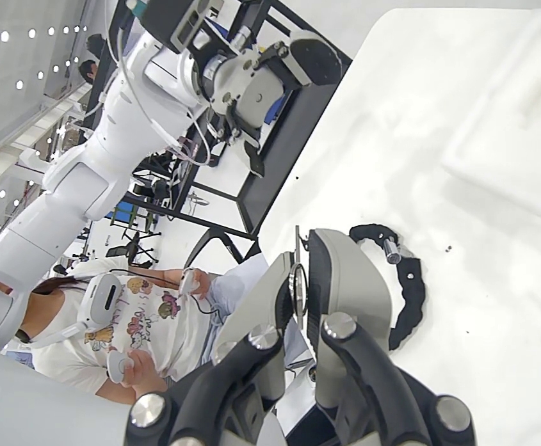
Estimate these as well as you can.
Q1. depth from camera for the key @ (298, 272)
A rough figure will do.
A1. 0.12 m

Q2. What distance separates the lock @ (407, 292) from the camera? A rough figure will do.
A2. 0.38 m

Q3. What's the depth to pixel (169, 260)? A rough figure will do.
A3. 3.70 m

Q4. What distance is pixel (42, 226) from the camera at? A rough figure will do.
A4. 0.56 m

